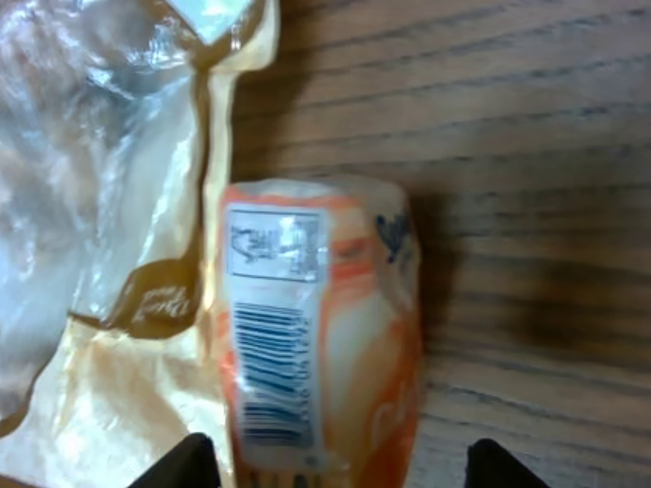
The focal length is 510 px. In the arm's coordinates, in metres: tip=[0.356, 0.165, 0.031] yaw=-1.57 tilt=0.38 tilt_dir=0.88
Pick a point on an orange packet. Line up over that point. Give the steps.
Orange packet: at (319, 358)
Where the gripper would land: (351, 462)
Gap right in the picture ~ -0.002 m
Gap up in the picture ~ 0.024 m
Picture right, in the arm's axes = (cos(yaw), sin(yaw)) = (cos(-1.57), sin(-1.57)) = (0.001, -1.000)
Picture up, in the arm's axes = (-sin(yaw), cos(yaw)) = (1.000, 0.001)
Move = gap right * picture right + gap up * picture up = -0.002 * (0.001, -1.000) + 0.024 * (1.000, 0.001) = (0.024, 0.002) m
Goal = tip + move = (0.356, 0.165) + (0.024, 0.002) = (0.380, 0.167) m
Distance to move = sqrt(0.024**2 + 0.002**2) = 0.024 m
Lined up to begin with (within 0.02 m)? 0.024 >= 0.02, so no
